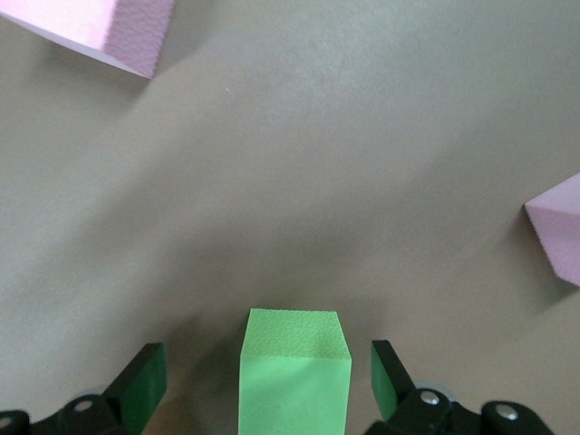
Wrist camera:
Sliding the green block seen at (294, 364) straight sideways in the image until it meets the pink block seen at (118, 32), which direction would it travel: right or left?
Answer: Left
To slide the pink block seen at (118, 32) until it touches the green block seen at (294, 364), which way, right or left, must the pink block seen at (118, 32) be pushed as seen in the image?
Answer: Right
